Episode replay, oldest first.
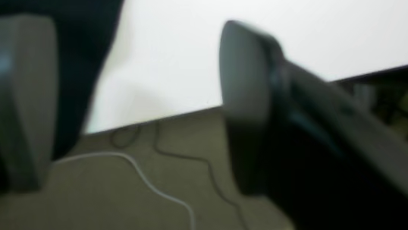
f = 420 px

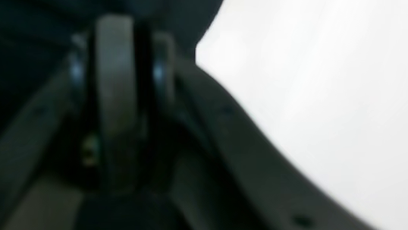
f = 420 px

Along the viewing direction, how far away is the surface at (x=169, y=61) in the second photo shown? 3.7 in
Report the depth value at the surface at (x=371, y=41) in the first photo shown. 7.5 in
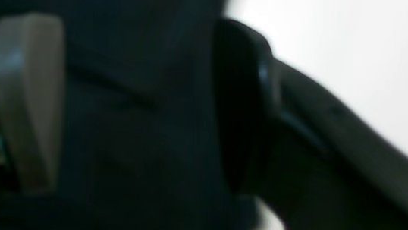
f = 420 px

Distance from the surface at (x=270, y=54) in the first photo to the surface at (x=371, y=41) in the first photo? 4.9 in
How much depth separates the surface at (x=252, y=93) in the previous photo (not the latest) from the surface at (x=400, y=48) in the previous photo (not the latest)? 2.0 in
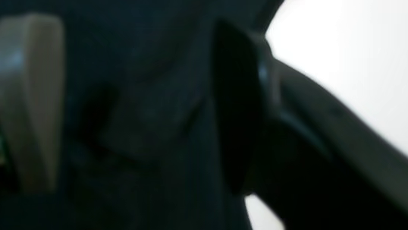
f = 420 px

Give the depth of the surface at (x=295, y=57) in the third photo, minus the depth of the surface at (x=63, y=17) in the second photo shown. 2.8 in
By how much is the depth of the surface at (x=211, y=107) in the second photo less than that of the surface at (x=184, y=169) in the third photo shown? 4.9 in
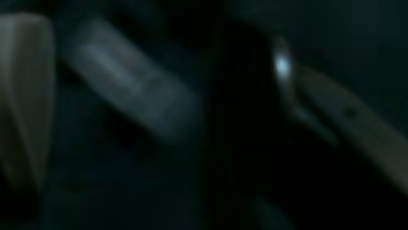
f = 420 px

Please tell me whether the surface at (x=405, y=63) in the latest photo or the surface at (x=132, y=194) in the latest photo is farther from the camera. the surface at (x=405, y=63) in the latest photo
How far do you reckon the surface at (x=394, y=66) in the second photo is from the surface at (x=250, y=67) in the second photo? 4.2 in
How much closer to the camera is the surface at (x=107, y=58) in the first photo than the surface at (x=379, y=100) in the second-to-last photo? 2.7 in
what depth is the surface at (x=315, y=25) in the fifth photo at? 6.9 in
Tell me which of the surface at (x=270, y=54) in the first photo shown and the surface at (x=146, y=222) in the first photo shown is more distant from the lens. the surface at (x=146, y=222) in the first photo shown
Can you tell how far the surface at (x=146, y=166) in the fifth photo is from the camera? 5.8 in
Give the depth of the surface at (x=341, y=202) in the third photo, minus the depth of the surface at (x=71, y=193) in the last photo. -2.8 in
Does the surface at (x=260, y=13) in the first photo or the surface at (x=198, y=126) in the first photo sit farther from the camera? the surface at (x=198, y=126) in the first photo
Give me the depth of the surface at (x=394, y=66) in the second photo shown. 11.1 in
